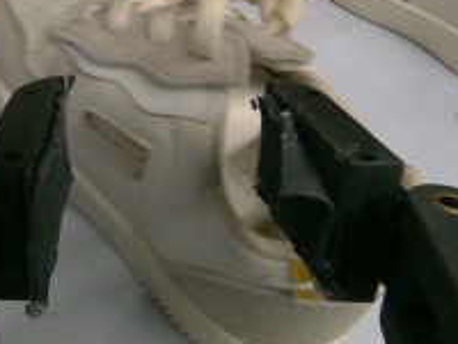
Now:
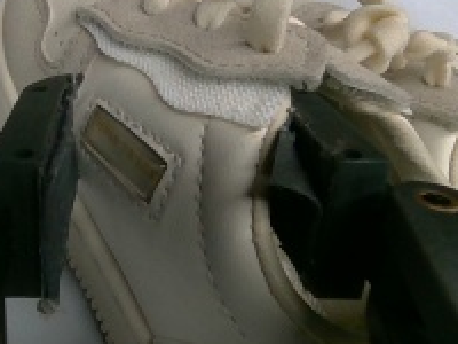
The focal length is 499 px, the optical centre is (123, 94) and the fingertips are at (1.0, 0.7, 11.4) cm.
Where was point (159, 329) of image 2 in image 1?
[343, 155]
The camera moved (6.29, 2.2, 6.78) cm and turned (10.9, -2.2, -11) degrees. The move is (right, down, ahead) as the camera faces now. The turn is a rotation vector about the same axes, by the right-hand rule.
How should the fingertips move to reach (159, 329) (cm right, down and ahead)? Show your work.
In image 1: (343, 155)
Lens distortion: small
Corrected for the turn = (343, 155) rotated by (-10.9, 2.2, 11) degrees = (352, 303)
Disparity in x = 352 - 159 = 193 px
Pixels from centre = 352 - 123 = 229 px
Depth = (focal length * move right - pixels from centre * move ahead) / disparity = (499 * 6.29 - 229 * 6.78) / 193 = (3138.71 - 1552.62) / 193 = 1586.09 / 193 = 8.2 cm
Right of the camera = (x - centre x) * depth / focal length = (159 - 123) * 8.2 / 499 = 0.6 cm
Down from the camera = (y - centre y) * depth / focal length = (329 - 94) * 8.2 / 499 = 3.9 cm
Offset = (right, down, depth) - fingertips = (0.6, 3.9, 8.2) - (1.0, 0.7, 11.4) = (-0.4, 3.2, -3.2) cm
Between the fingers? no
